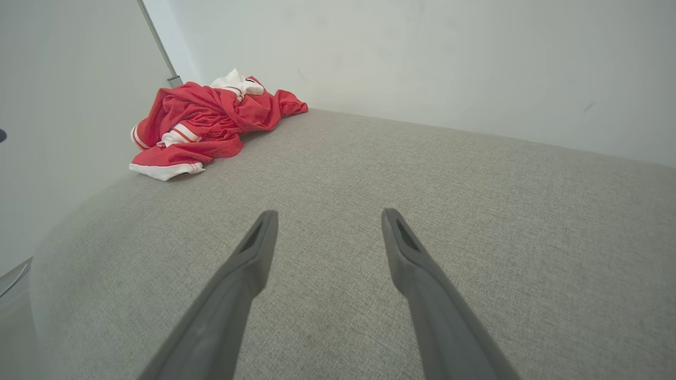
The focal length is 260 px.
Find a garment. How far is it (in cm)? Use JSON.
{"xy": [206, 123], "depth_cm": 36.5}
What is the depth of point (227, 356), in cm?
6.3
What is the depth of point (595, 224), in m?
0.183
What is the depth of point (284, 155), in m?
0.332
